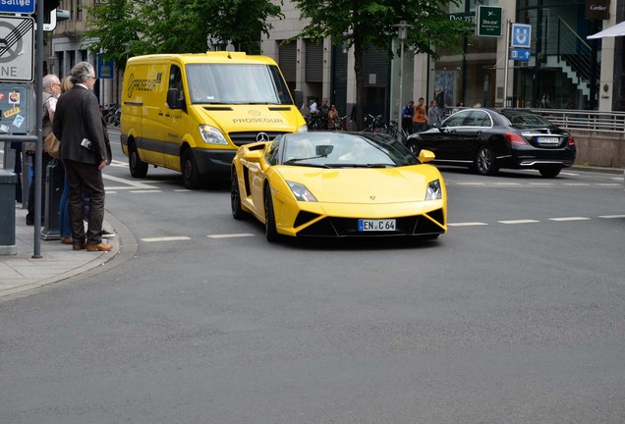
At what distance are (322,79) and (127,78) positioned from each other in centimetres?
2932

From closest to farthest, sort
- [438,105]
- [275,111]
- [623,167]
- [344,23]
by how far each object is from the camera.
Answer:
[275,111] < [623,167] < [344,23] < [438,105]

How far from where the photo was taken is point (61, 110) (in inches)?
447

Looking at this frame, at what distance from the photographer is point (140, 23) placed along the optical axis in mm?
55594

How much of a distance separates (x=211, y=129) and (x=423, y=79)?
26230mm

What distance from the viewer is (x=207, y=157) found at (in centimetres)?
1889

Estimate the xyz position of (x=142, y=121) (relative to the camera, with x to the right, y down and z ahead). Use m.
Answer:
(-3.25, -1.73, 21.92)

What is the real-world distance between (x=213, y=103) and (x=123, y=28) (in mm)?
38709

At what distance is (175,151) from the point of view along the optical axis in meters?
20.1

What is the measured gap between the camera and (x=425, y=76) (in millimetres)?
44281

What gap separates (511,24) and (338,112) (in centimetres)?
1988

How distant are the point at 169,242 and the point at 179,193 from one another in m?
6.32

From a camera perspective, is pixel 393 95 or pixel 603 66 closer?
pixel 603 66

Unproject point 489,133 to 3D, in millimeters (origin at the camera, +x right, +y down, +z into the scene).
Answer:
(3809, -1678, 24719)

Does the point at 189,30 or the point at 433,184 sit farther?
the point at 189,30

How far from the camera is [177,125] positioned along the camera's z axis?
19.9 meters

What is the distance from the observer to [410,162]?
13008 mm

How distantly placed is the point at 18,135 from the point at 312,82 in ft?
141

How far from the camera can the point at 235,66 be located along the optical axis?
67.1ft

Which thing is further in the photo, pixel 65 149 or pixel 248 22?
pixel 248 22

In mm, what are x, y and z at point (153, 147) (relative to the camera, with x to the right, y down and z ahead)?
(-2934, -1190, 21281)

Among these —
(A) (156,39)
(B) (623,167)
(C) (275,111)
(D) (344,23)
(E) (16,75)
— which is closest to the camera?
(E) (16,75)

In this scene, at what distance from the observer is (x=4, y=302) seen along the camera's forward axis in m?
8.52
